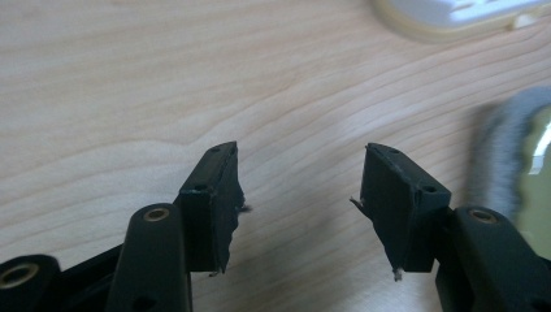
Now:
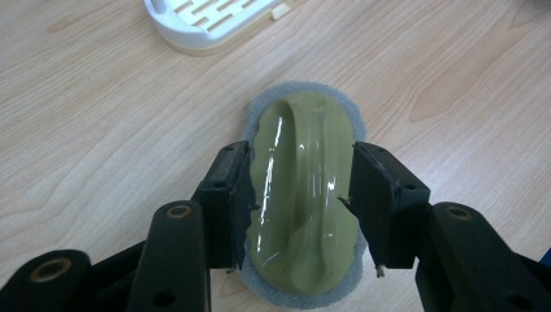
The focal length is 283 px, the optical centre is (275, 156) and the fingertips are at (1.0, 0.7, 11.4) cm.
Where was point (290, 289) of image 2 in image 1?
out of view
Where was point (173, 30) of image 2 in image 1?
out of view
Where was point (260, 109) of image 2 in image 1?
[530, 108]
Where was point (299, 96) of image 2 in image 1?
out of view
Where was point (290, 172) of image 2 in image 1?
out of view
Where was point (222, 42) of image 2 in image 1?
[455, 30]
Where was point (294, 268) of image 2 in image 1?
out of view
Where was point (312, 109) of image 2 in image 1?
out of view
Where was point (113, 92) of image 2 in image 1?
[308, 48]
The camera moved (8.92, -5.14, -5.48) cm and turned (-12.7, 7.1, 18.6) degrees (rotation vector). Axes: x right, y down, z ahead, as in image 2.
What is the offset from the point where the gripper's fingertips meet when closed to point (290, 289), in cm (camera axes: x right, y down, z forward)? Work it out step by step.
In image 1: out of view, so can't triangulate
Depth ≈ 14.3 cm
Right of the camera = (x - centre x) · depth / focal length = (290 - 275) · 14.3 / 283 = 0.8 cm
Down from the camera = (y - centre y) · depth / focal length = (289 - 156) · 14.3 / 283 = 6.7 cm
Offset = (right, down, depth) - fingertips = (0.8, 6.7, 14.3) - (1.0, 0.7, 11.4) = (-0.2, 6.0, 2.9) cm
Between the fingers? no
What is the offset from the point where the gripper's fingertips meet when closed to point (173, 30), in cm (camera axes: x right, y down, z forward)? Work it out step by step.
In image 1: out of view, so can't triangulate
Depth ≈ 18.5 cm
Right of the camera = (x - centre x) · depth / focal length = (173 - 275) · 18.5 / 283 = -6.7 cm
Down from the camera = (y - centre y) · depth / focal length = (30 - 156) · 18.5 / 283 = -8.2 cm
Offset = (right, down, depth) - fingertips = (-6.7, -8.2, 18.5) - (1.0, 0.7, 11.4) = (-7.7, -8.9, 7.1) cm
Between the fingers? no
